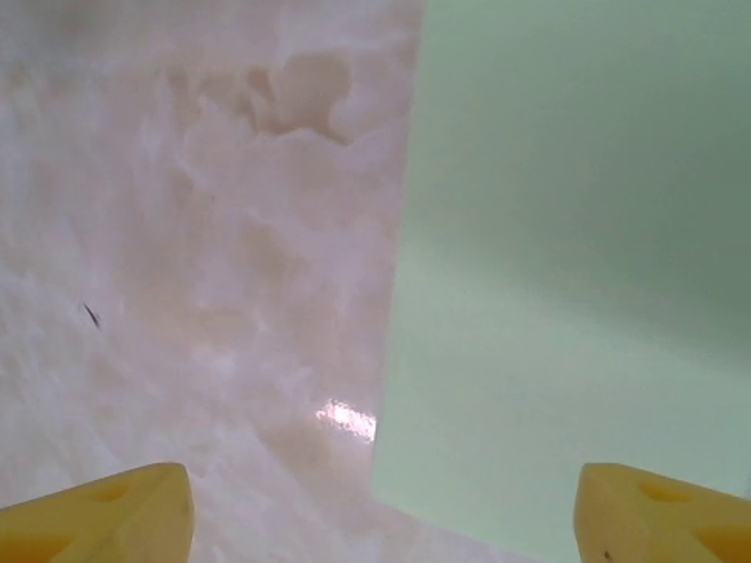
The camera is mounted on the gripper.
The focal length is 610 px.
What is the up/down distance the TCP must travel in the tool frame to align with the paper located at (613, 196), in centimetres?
up by 2.1 cm
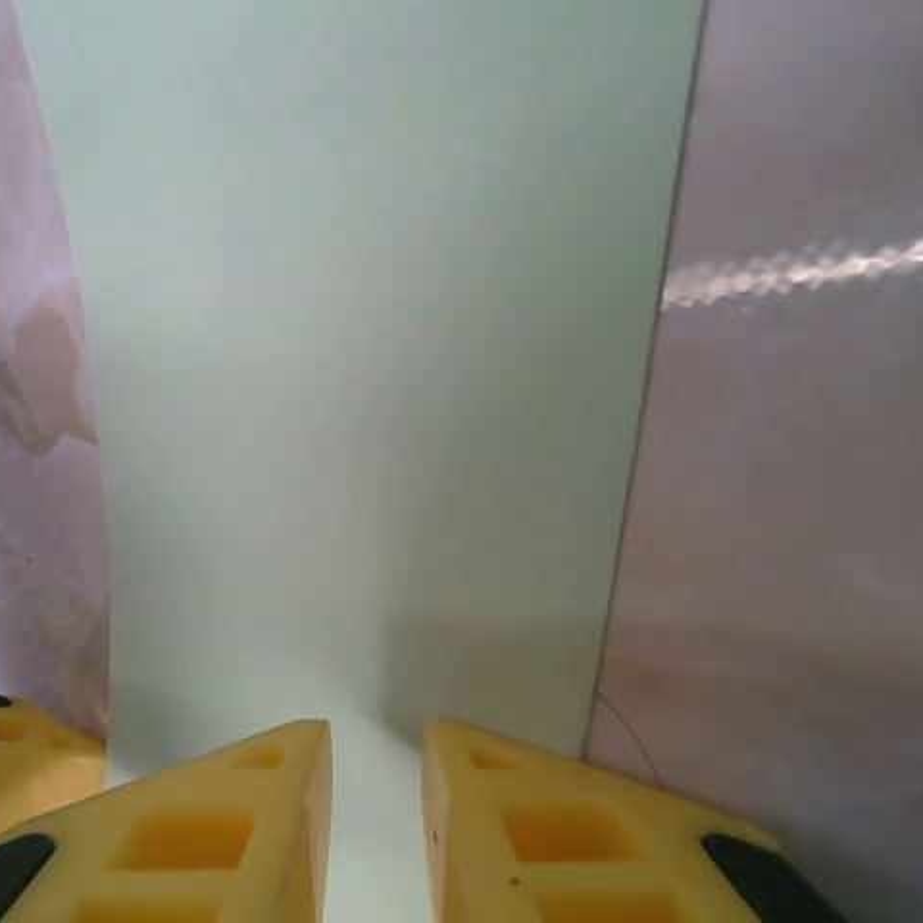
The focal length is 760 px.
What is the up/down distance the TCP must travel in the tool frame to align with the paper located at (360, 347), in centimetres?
up by 4.8 cm
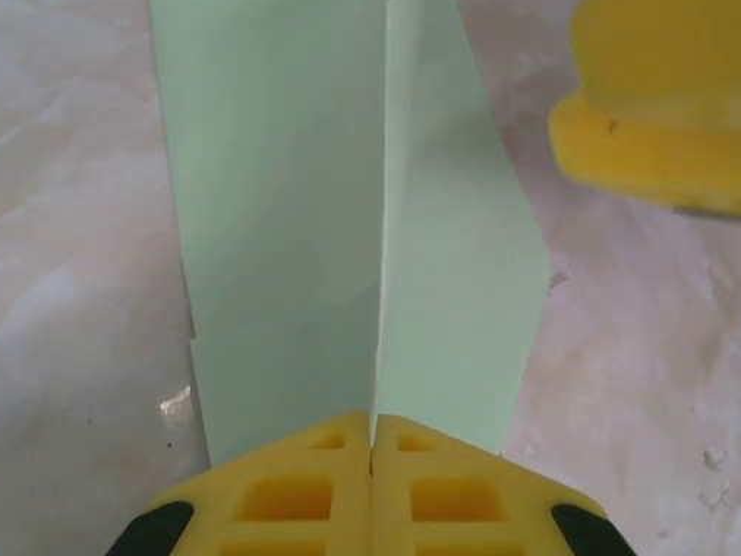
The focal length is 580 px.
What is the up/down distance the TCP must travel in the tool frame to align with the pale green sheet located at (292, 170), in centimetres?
up by 2.5 cm
